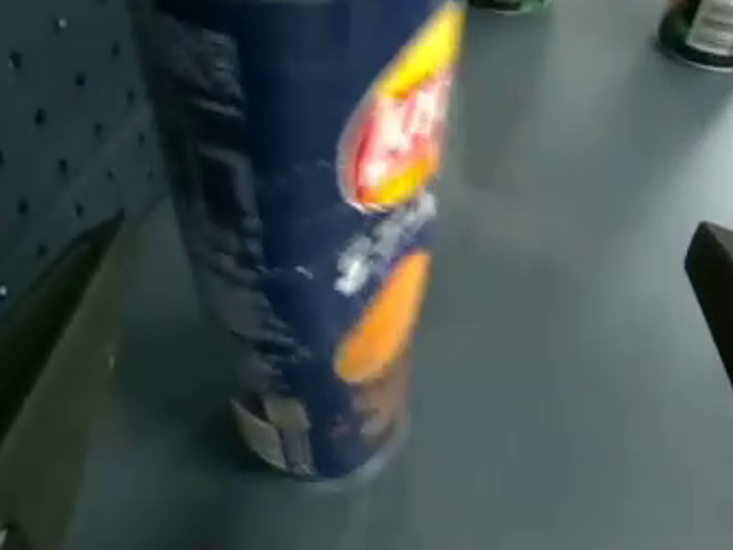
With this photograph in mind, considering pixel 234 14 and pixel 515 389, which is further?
pixel 515 389

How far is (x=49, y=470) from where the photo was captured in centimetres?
9.0

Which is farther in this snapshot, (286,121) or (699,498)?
(699,498)

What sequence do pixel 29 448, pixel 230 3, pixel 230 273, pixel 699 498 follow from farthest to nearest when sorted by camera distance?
pixel 699 498 > pixel 230 273 > pixel 230 3 > pixel 29 448

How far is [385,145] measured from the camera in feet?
0.482

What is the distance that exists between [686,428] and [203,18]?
9.41 inches

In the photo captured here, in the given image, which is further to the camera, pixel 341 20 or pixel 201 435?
pixel 201 435

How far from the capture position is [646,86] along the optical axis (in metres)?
0.416

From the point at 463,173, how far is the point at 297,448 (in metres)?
0.188

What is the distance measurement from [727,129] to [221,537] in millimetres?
331

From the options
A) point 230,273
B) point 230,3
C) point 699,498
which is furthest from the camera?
point 699,498

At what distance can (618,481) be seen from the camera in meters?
0.263

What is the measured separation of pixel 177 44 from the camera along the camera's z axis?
0.415 ft

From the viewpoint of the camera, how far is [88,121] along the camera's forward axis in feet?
0.988

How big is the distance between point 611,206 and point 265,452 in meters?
0.210

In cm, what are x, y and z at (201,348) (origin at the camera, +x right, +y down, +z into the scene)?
(-7.0, 3.1, 30.6)

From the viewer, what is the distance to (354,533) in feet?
0.835

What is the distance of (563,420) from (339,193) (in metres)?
0.170

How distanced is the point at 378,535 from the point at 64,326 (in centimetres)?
18.4

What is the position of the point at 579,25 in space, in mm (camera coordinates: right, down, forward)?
(136, -160, 460)

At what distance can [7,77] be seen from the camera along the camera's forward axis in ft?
0.836

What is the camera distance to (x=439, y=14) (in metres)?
0.134

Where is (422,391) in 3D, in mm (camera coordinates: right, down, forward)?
(22, 47, 290)
